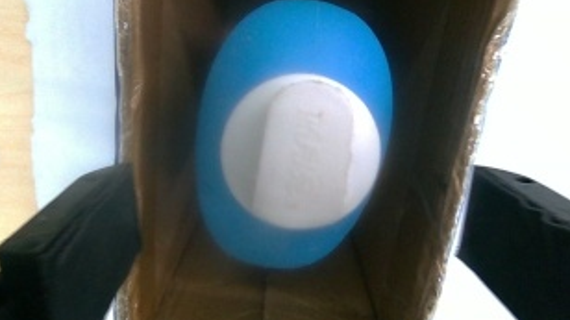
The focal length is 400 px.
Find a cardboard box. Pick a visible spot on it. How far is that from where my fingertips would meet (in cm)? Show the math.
Where the fingertips would meet: pixel (293, 182), depth ≈ 11.4 cm
Cardboard box: pixel (213, 311), depth ≈ 15.9 cm
Forward = object depth − fingertip depth = 15.9 − 11.4 = 4.5 cm
Right of the fingertips ≈ -2.8 cm
Down from the fingertips ≈ 5.4 cm
Distance = √(forward² + right² + down²) = √(4.5² + (-2.8)² + 5.4²) = 7.6 cm
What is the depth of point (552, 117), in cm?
26.3
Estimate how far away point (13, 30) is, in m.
0.286
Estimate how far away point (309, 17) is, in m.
0.101
